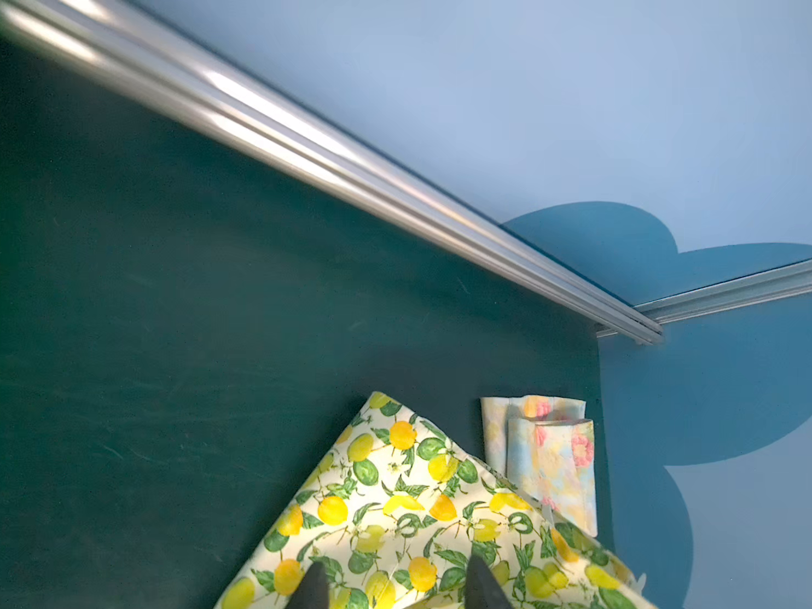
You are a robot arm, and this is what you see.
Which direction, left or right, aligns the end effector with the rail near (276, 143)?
left
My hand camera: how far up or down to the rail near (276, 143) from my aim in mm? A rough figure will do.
up: 85
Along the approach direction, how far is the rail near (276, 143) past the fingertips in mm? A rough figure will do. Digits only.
230
